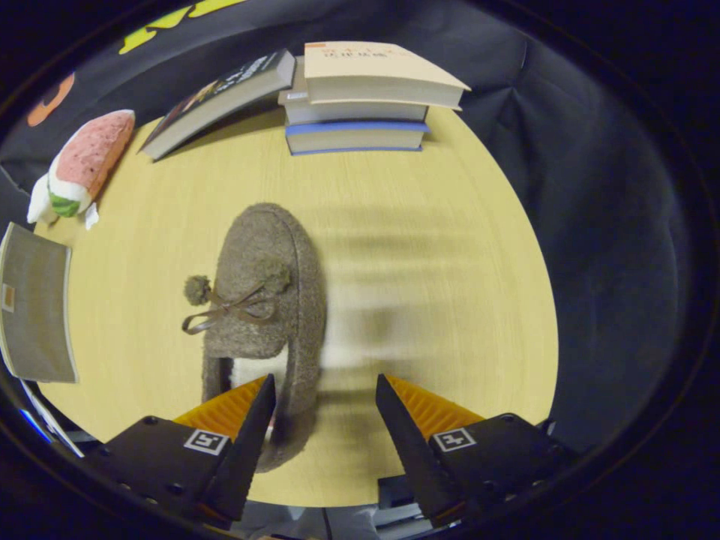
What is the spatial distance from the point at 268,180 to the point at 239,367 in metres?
0.223

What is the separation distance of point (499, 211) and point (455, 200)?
62 millimetres

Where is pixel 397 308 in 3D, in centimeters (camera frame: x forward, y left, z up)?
(20.5, -3.3, -3.8)

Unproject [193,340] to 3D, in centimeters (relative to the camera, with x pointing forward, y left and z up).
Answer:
(18.0, 15.6, -7.8)

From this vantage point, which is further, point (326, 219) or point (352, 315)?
point (326, 219)

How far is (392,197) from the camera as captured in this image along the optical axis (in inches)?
9.57

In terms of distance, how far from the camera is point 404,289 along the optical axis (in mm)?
211

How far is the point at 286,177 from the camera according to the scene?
0.244m

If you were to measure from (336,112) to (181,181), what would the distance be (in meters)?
0.224

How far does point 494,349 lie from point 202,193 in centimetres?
37.5

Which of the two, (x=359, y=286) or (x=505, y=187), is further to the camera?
(x=505, y=187)

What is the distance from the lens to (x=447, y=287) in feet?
0.704

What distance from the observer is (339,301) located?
8.03 inches

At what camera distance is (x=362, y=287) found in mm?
209

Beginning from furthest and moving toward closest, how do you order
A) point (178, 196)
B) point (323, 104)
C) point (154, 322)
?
point (178, 196) > point (323, 104) > point (154, 322)

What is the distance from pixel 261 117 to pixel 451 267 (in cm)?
37.1

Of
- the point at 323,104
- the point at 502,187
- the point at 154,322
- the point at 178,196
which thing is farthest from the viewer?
the point at 502,187

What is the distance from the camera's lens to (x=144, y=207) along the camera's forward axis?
222 millimetres

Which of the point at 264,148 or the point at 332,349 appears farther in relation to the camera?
the point at 264,148

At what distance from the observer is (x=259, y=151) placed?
257mm

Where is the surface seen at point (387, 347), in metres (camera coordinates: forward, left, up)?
(0.192, -0.024, -0.074)

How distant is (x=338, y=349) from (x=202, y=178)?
282 mm

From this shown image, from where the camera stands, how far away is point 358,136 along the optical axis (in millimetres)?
244
